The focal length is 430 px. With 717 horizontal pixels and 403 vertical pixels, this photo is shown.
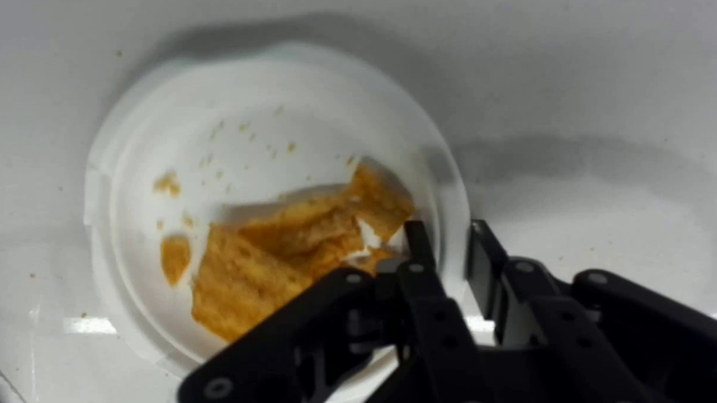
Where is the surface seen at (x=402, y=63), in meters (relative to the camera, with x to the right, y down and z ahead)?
(0.016, -0.051, 0.160)

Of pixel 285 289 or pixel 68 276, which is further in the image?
pixel 68 276

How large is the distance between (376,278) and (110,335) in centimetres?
14.2

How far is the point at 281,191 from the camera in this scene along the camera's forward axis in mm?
171

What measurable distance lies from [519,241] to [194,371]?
0.430 feet

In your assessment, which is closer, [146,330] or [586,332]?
[586,332]

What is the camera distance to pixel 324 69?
0.158 metres

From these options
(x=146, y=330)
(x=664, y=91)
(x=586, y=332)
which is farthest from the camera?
(x=146, y=330)

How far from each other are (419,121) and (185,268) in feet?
0.366

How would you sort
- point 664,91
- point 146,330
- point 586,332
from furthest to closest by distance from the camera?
point 146,330, point 664,91, point 586,332

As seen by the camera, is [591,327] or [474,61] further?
[474,61]

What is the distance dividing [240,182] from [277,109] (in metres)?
0.033

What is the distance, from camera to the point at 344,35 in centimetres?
15.9

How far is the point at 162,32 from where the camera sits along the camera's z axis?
16.4 centimetres

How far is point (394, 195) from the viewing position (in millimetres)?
167

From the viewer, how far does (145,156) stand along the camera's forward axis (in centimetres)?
17.0

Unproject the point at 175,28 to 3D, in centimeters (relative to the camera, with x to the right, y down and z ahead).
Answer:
(-6.8, -6.5, 16.3)

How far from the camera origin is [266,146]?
0.168 m

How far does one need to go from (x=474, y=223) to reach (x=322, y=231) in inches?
2.30

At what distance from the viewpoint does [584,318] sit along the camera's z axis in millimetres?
96

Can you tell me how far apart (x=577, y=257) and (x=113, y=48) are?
19.8 cm

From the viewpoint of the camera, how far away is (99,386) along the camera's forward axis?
20.7 cm

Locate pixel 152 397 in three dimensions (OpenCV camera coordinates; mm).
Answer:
(-98, 93, 206)
